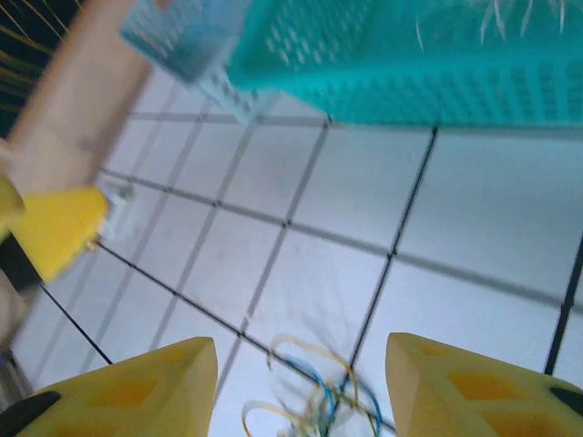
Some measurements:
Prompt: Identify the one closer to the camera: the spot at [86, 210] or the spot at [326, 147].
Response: spot at [86, 210]

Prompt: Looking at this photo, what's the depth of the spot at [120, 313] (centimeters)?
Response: 40.6

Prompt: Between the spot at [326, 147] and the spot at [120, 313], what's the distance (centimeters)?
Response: 29.5

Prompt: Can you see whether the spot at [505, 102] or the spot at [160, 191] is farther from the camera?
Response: spot at [160, 191]

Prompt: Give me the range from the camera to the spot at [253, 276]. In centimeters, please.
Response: 31.3

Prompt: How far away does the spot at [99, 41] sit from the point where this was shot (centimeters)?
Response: 59.7

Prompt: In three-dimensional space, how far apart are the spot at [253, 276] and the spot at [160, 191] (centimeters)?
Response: 20.6

